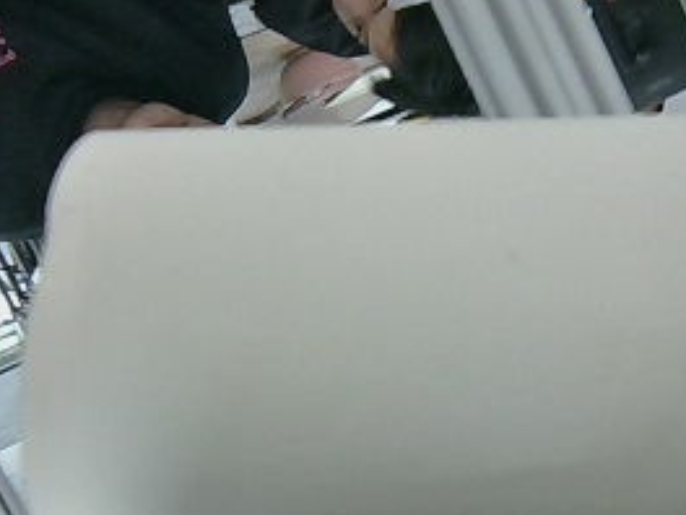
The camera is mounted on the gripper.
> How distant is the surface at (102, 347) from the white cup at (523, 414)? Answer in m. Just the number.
0.049
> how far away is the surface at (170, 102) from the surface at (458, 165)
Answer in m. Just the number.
1.423
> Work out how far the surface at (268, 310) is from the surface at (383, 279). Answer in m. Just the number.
0.013
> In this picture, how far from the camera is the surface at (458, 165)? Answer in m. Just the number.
0.125
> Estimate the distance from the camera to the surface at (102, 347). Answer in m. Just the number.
0.136
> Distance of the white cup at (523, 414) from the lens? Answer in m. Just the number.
0.115
